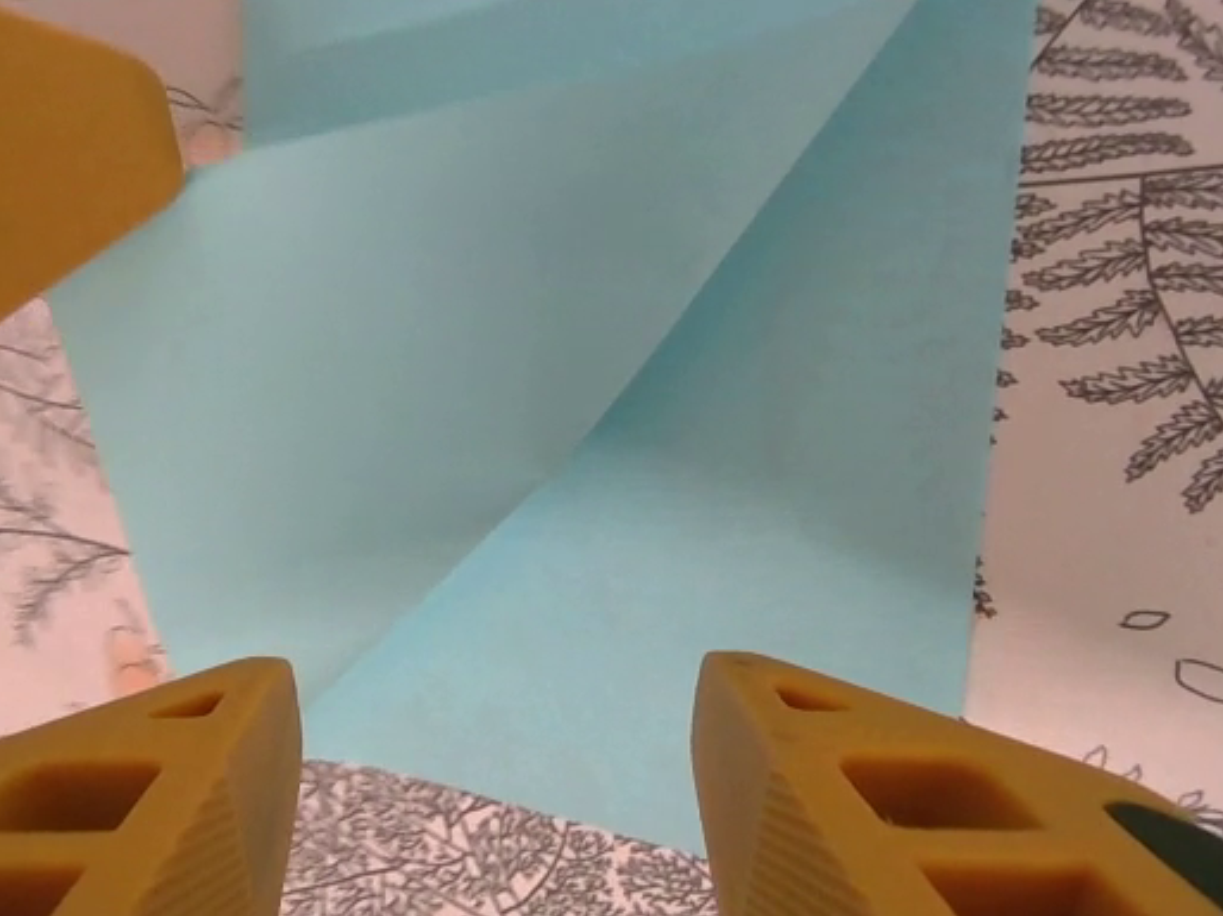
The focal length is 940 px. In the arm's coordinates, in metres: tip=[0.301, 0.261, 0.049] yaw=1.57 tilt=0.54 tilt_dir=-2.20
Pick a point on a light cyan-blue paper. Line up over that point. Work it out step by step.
Light cyan-blue paper: pixel (534, 91)
Where the gripper would land: (611, 583)
Offset right in the picture ≈ -0.010 m
Offset up in the picture ≈ 0.063 m
Picture right, in the arm's axes = (cos(yaw), sin(yaw)) = (cos(1.57), sin(1.57)) = (0.001, 1.000)
Picture up, in the arm's axes = (-sin(yaw), cos(yaw)) = (-1.000, 0.001)
Move = offset right × picture right + offset up × picture up = -0.010 × (0.001, 1.000) + 0.063 × (-1.000, 0.001) = (-0.063, -0.010) m
Goal = tip + move = (0.301, 0.261) + (-0.063, -0.010) = (0.238, 0.251) m
Distance to move = √((-0.063)² + (-0.010)²) = 0.064 m
Lined up before the move (within 0.02 m)? 0.064 ≥ 0.02, so no
